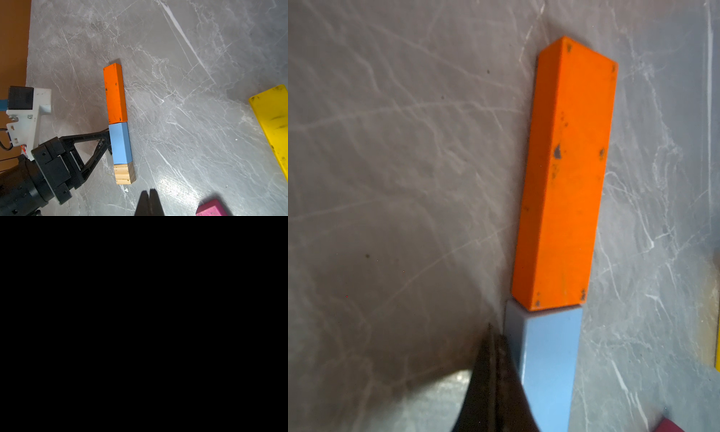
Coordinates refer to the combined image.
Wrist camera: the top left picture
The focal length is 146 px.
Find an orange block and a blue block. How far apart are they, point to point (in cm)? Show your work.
Orange block: pixel (115, 94), depth ~ 23.1 cm
Blue block: pixel (121, 143), depth ~ 22.8 cm
Offset across the image ~ 7.4 cm
Depth offset = 23.1 - 22.8 = 0.3 cm
Straight-line distance = sqrt(offset across the image**2 + depth offset**2) = sqrt(7.4**2 + 0.3**2) = 7.4 cm
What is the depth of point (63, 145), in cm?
18.3
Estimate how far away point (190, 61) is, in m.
0.187
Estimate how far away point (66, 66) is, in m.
0.316
